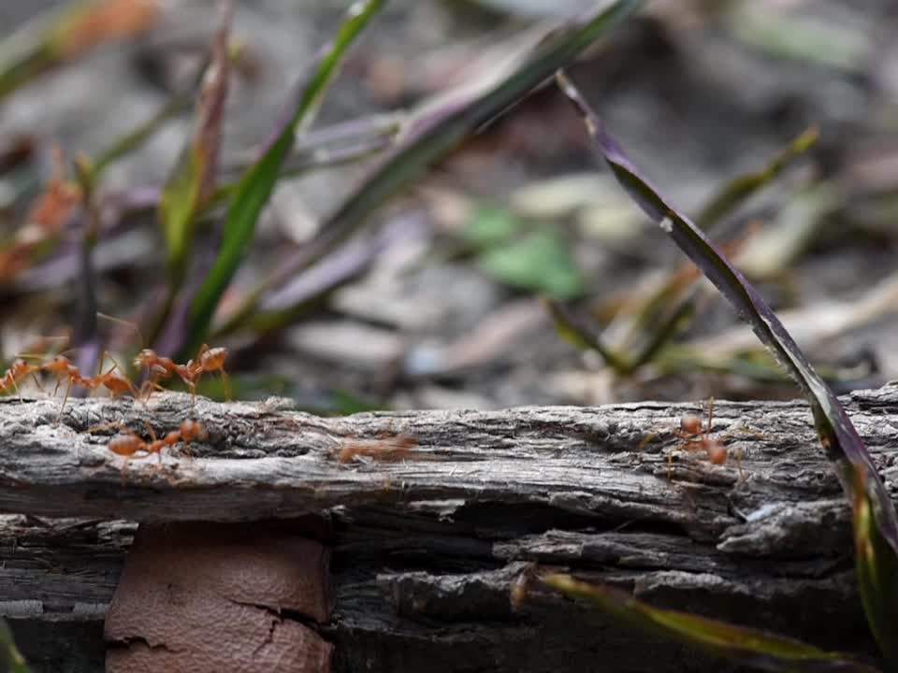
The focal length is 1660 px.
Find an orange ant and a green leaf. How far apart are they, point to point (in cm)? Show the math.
Orange ant: pixel (90, 382), depth: about 14.1 cm
Green leaf: pixel (752, 181), depth: about 16.7 cm
Gap across the image: about 6.6 cm
Depth gap = 16.7 - 14.1 = 2.6 cm
Total distance = sqrt(gap across the image^2 + depth gap^2) = sqrt(6.6^2 + 2.6^2) = 7.1 cm
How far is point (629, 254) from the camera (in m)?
0.220
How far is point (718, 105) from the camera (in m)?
0.253
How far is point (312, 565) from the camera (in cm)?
12.9
